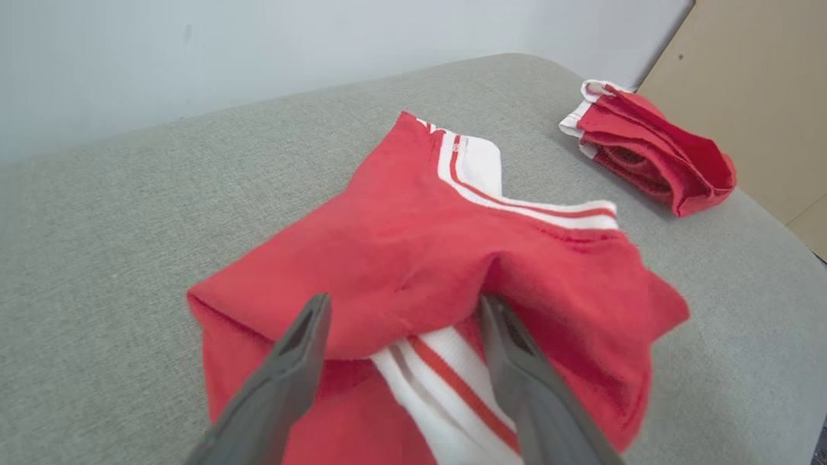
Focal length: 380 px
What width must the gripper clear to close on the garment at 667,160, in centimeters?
5.6 cm
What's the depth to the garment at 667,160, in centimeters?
28.6 cm
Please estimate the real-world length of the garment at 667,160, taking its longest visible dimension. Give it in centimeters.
13.8 cm
